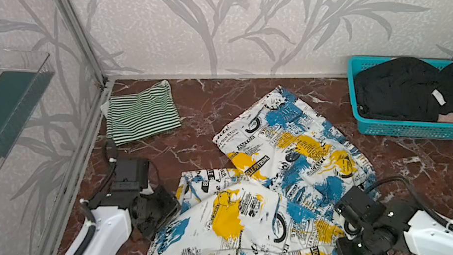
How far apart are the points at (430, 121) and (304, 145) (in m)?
0.362
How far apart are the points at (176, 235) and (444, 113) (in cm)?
79.7
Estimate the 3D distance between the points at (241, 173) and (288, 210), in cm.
15.6
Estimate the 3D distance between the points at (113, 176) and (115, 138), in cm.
38.8
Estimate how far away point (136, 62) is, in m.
1.233
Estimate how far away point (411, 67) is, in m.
1.123
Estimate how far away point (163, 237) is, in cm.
84.7
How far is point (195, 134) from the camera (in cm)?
109.6
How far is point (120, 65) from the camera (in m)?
1.244
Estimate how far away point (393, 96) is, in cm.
106.1
